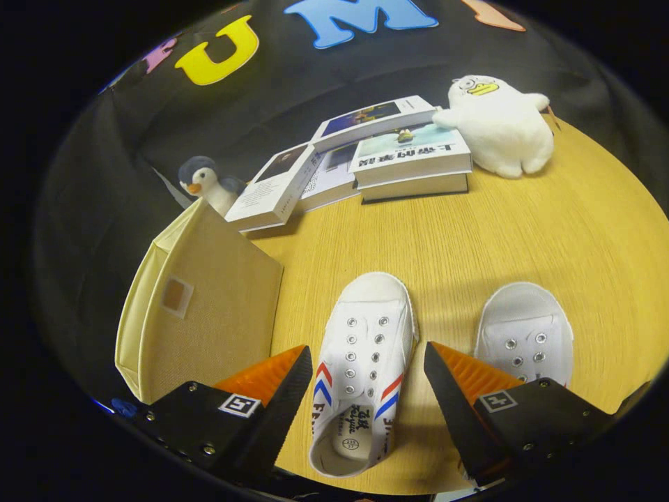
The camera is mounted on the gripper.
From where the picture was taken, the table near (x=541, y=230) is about 7 inches away.
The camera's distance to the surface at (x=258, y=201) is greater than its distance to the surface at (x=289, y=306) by 4 inches.
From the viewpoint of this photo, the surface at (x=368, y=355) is 7 inches away.
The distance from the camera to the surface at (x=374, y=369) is 6 inches.
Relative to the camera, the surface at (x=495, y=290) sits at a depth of 7 inches.
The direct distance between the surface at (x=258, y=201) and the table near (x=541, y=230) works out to 18 inches.
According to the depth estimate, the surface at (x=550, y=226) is 7 inches from the camera.
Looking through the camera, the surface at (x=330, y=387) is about 6 inches away.
